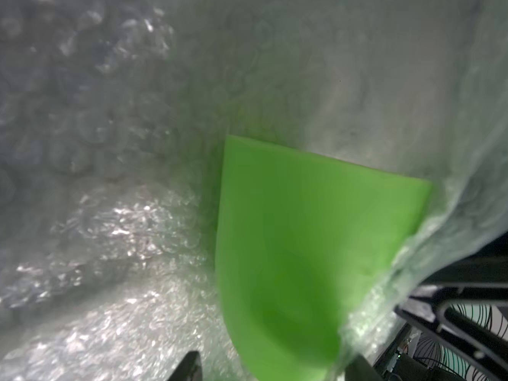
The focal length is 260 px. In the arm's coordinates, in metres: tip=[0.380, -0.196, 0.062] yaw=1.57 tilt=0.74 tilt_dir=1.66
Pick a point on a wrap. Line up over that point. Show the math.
Wrap: pixel (67, 258)
Where the gripper would land: (205, 288)
Error right in the picture: about -0.046 m
Error up in the picture: about 0.038 m
Picture right, in the arm's axes = (cos(yaw), sin(yaw)) = (cos(1.57), sin(1.57)) = (0.001, 1.000)
Picture up, in the arm's axes = (-sin(yaw), cos(yaw)) = (-1.000, 0.001)
Move = error right * picture right + error up * picture up = -0.046 * (0.001, 1.000) + 0.038 * (-1.000, 0.001) = (-0.038, -0.046) m
Target = tip + move = (0.380, -0.196) + (-0.038, -0.046) = (0.342, -0.242) m
Length of the move = sqrt((-0.038)^2 + (-0.046)^2) = 0.060 m
Lined up to begin with (within 0.02 m)? 0.060 >= 0.02, so no
